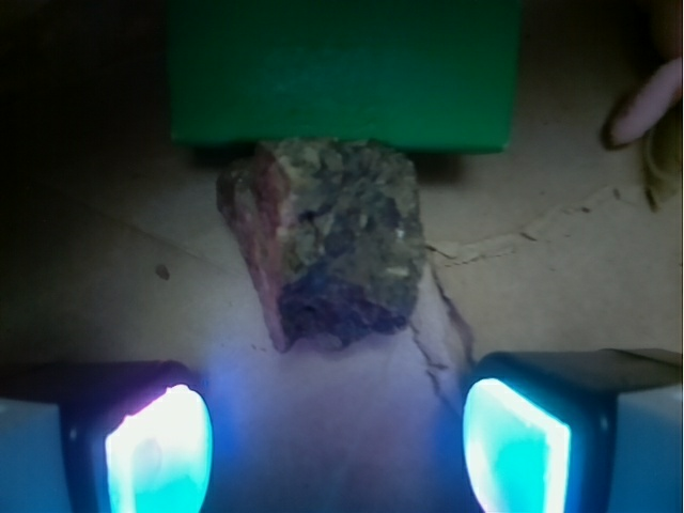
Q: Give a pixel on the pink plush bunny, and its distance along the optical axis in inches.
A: I don't see any pink plush bunny in this image.
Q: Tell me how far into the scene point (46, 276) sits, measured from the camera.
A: The camera sees point (46, 276) at a depth of 3.7 in.
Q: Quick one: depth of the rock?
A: The distance from the camera to the rock is 2.5 in.
